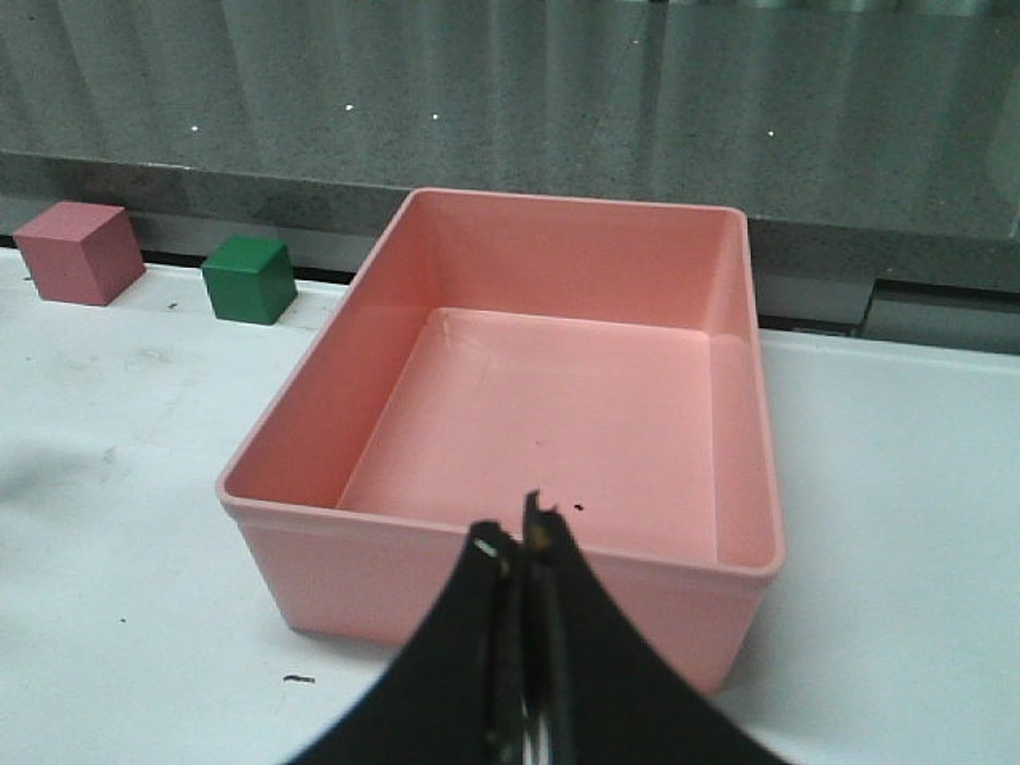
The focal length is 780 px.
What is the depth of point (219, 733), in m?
0.359
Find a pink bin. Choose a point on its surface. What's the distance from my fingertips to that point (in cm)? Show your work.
Where the fingertips would meet: pixel (525, 579), depth ~ 11.7 cm
Pink bin: pixel (518, 343), depth ~ 58.5 cm
Ahead = object depth - fingertip depth = 58.5 - 11.7 = 46.8 cm
Right of the fingertips ~ 0.7 cm
Down from the fingertips ~ -4.7 cm
Distance = sqrt(ahead**2 + right**2 + down**2) = sqrt(46.8**2 + 0.7**2 + (-4.7)**2) = 47.0 cm
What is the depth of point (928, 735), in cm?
35.5
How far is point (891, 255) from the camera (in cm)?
54.8
